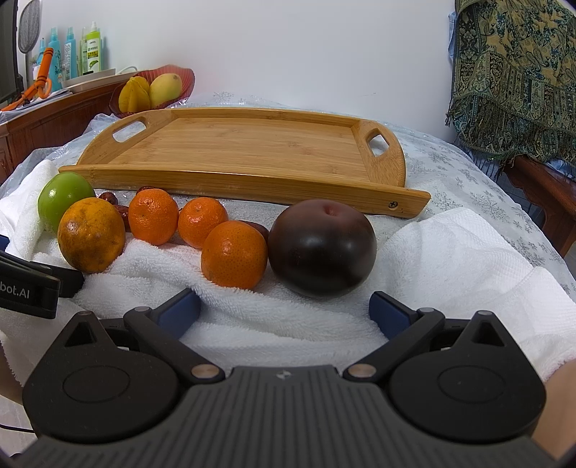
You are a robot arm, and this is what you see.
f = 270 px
Is it the spot at pixel (435, 172) or the dark plum near (322, 248) that's farther from the camera? -> the spot at pixel (435, 172)
How much distance separates the camera from the soft towel near (449, 252)? -> ~176 mm
What's the distance from my viewpoint to the spot at pixel (429, 121)? -> ~667 mm
